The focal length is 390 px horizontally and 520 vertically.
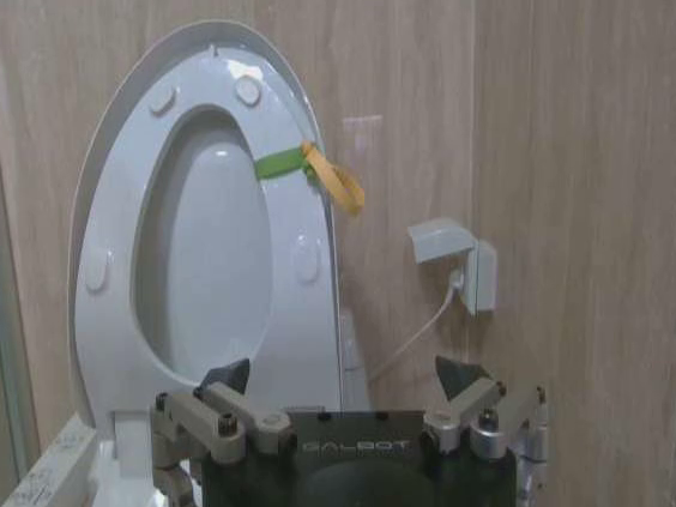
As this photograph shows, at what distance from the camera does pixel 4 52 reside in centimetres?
81.9

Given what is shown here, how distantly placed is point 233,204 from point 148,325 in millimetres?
181

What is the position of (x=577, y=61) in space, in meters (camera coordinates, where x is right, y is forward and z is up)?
(0.290, 0.470, 0.175)

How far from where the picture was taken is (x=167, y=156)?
1.839 ft

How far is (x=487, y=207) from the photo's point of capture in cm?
76.4

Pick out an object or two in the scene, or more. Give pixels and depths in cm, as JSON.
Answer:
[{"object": "lid", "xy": [207, 247], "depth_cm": 58.8}]

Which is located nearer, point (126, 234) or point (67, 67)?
point (126, 234)

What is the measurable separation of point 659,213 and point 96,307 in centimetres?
65.6

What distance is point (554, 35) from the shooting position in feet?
1.699

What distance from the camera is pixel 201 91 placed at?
55.4 cm

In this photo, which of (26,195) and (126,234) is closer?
(126,234)

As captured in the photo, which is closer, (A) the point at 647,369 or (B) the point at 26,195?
(A) the point at 647,369

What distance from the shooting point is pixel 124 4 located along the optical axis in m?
0.800

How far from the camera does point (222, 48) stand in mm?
576

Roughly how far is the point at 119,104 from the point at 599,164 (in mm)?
636

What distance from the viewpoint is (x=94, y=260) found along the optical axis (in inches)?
20.70

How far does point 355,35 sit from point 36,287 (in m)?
0.852

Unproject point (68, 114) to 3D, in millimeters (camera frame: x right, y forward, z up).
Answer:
(-599, 833, 232)
